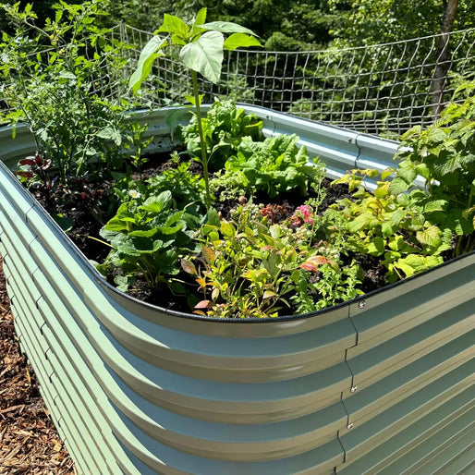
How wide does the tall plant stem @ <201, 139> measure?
0.9cm
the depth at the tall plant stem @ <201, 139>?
191.4cm
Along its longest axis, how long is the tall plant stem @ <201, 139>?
35.0cm
